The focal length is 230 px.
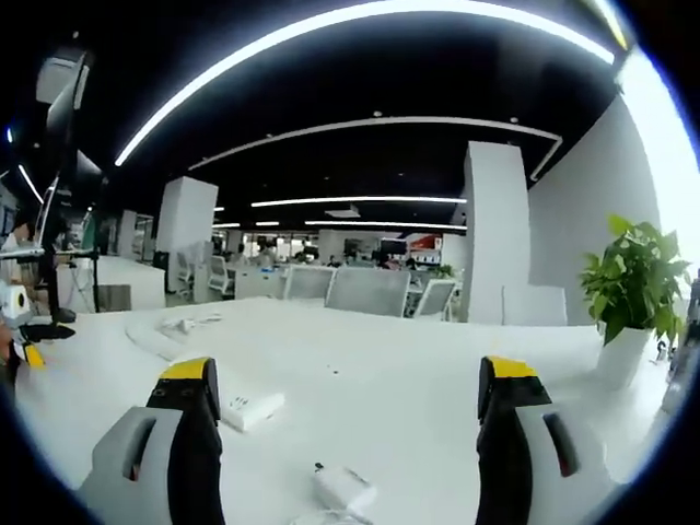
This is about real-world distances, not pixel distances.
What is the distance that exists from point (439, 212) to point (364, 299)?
3.624 meters

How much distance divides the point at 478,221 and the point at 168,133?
4536 mm

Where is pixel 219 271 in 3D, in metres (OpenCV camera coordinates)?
(-2.069, 0.168, 3.289)

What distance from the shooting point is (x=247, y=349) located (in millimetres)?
473

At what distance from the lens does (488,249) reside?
2332mm

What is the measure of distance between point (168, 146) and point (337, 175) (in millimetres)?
3188

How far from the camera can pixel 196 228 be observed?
13.524 feet

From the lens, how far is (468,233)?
2712mm

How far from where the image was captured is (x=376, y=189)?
4.418m

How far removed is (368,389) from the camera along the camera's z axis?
357 millimetres

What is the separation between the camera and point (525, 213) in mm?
2145

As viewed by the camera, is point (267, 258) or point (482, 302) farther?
point (267, 258)

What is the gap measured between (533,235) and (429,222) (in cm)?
200.9

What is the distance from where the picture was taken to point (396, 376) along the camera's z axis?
0.413 meters

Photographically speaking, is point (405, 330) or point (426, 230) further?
point (426, 230)

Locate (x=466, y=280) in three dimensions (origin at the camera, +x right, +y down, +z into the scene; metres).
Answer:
(1.479, 0.243, 2.643)

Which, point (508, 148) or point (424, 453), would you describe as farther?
point (508, 148)
